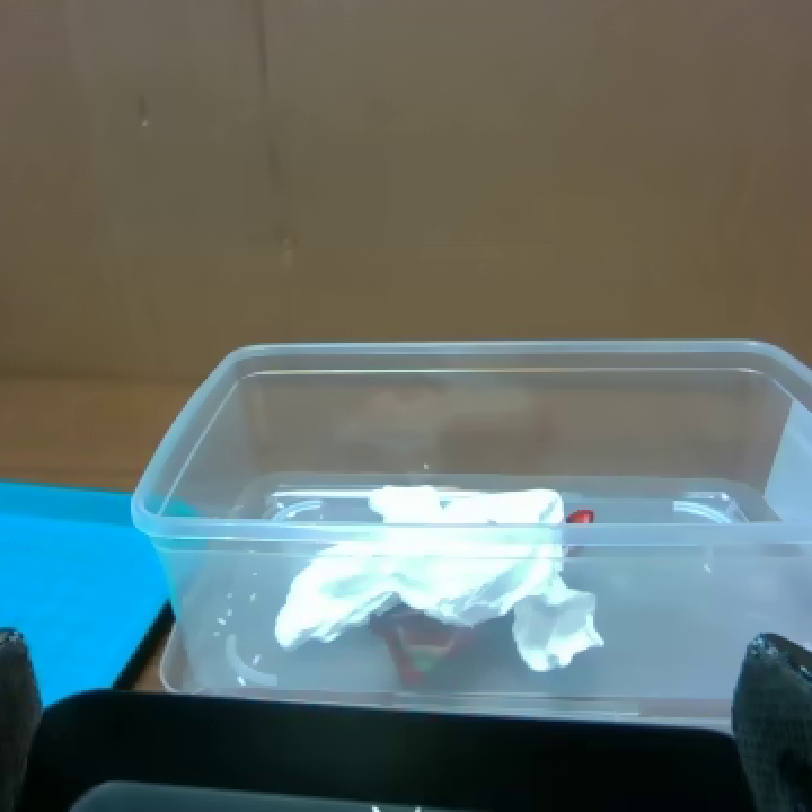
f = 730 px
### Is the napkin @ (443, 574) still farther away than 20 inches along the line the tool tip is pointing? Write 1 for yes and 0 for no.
0

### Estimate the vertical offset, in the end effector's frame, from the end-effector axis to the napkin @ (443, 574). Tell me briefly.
You'd move 4.1 inches down.

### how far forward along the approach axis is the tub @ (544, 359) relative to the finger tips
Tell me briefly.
The tub is 12.9 inches ahead.

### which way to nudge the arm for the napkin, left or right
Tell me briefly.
Hmm, right.

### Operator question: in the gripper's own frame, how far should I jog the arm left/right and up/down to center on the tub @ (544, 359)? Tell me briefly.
Shift 3.6 inches right and 3.3 inches down.

